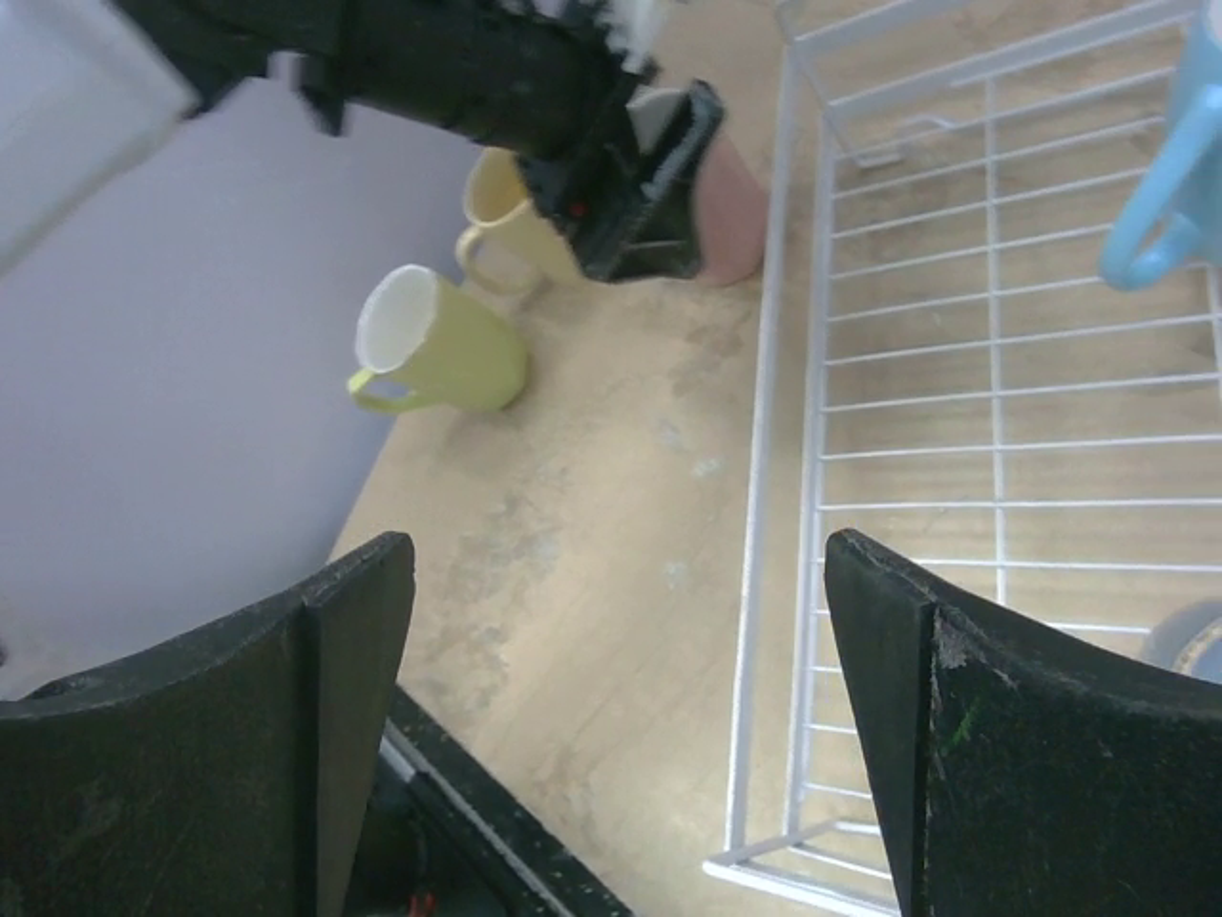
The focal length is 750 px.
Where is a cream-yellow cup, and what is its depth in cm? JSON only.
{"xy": [430, 339], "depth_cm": 50.3}
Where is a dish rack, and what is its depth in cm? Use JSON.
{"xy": [1012, 421], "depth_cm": 38.1}
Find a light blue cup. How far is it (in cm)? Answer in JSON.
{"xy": [1177, 191], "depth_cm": 27.3}
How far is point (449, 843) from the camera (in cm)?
49.9
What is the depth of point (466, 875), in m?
0.483
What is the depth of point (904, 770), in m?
0.109
